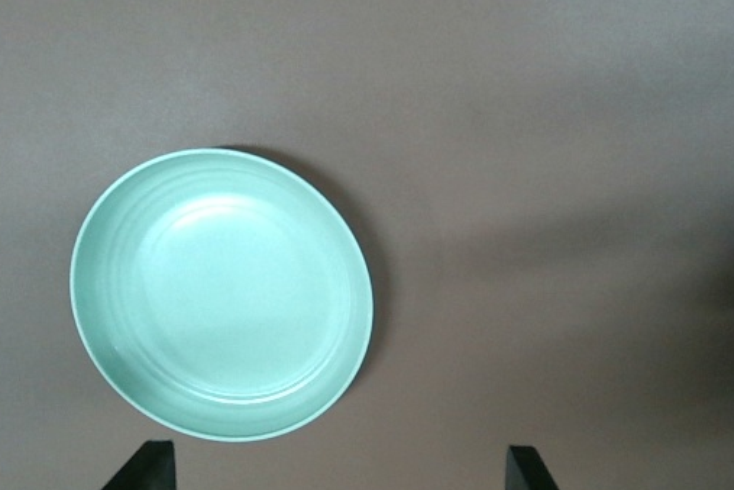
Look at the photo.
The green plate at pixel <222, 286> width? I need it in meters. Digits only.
0.20
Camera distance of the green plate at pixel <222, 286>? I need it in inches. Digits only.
15
